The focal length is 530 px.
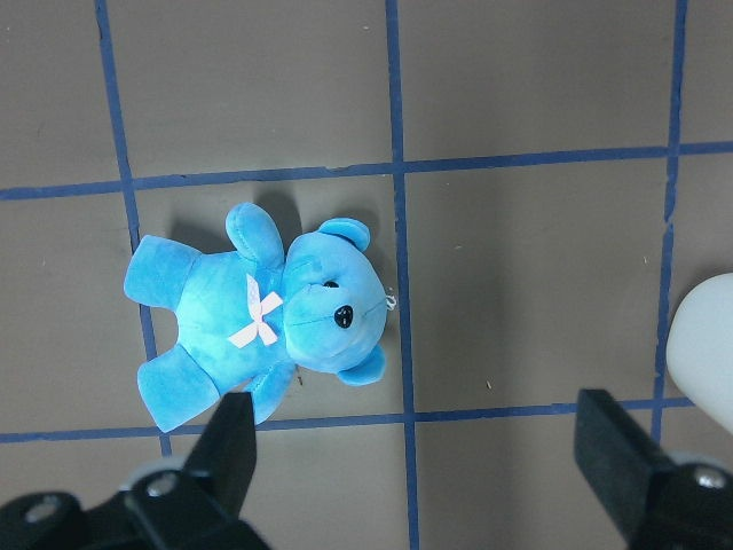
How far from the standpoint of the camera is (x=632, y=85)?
45.4cm

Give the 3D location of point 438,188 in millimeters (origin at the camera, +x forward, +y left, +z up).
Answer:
(464, -58, 75)

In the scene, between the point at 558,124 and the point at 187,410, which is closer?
the point at 187,410

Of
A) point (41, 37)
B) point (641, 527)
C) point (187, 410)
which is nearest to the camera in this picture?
point (641, 527)

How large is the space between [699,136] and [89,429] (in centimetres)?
61.1

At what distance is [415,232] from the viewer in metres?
0.47

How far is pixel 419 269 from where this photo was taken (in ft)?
1.55

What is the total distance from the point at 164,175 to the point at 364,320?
21.9 cm

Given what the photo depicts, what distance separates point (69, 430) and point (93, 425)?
2.3 cm

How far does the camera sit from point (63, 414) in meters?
0.49

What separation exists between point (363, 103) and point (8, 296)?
36.2 centimetres

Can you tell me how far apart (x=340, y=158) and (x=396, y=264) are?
0.10 m

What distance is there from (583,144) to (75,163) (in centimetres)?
44.2

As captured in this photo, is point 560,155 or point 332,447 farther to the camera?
point 332,447

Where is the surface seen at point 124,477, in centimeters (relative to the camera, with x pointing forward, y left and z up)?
(50.2, 23.5, -19.3)

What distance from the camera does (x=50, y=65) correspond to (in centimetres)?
44.9

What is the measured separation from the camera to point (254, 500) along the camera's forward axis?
50.3cm

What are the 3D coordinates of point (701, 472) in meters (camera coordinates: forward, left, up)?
(0.104, -0.065, -0.039)

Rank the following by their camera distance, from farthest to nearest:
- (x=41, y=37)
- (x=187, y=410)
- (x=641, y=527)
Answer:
(x=41, y=37), (x=187, y=410), (x=641, y=527)

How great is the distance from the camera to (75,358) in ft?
1.59

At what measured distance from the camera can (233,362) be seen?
0.42 meters

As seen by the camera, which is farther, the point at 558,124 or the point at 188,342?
the point at 558,124

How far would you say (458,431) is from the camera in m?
0.49
